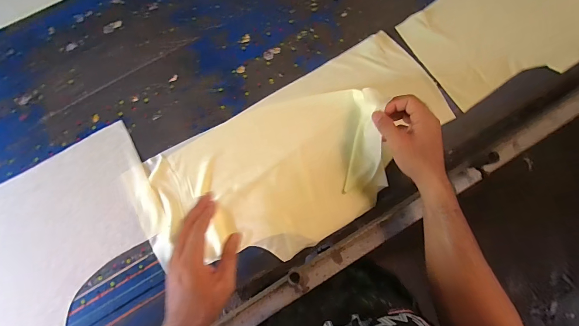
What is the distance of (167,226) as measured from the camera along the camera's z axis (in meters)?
0.484

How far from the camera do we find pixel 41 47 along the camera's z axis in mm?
548

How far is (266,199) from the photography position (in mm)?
501

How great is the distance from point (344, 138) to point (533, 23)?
0.411 m

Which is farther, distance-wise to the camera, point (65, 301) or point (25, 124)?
point (25, 124)

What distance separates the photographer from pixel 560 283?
1.312 m

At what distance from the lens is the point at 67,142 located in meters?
0.524

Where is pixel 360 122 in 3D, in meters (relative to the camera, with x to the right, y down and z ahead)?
(0.123, -0.070, 0.513)

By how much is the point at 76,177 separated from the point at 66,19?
309mm

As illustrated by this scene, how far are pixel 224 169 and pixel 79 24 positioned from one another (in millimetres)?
402

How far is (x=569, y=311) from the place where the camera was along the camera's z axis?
4.123 ft

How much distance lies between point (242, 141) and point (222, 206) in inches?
4.53

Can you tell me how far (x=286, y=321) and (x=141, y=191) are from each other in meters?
0.314

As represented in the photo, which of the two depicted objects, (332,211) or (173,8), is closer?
(332,211)

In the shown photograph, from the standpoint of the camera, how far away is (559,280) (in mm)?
1321

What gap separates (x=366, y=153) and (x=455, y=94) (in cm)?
21.0

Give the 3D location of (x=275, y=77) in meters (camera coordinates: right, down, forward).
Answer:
(-0.026, -0.159, 0.545)

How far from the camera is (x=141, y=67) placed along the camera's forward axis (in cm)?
54.7

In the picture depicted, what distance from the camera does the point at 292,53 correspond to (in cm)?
55.5

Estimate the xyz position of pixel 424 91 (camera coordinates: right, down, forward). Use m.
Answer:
(0.239, -0.127, 0.524)
